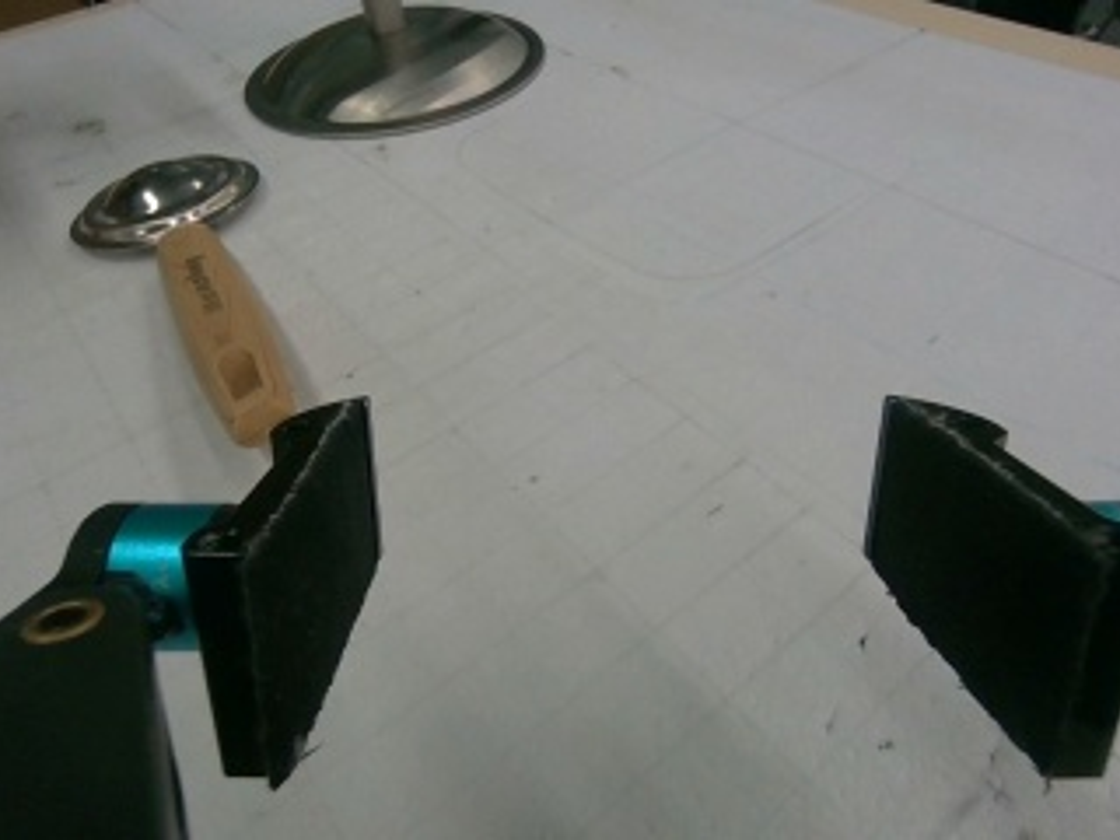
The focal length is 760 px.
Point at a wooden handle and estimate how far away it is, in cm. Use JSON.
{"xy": [218, 306], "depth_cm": 21.0}
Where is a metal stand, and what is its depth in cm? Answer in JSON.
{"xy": [393, 71], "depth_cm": 35.1}
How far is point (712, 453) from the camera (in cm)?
18.5
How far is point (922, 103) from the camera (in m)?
0.298
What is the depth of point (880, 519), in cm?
9.9
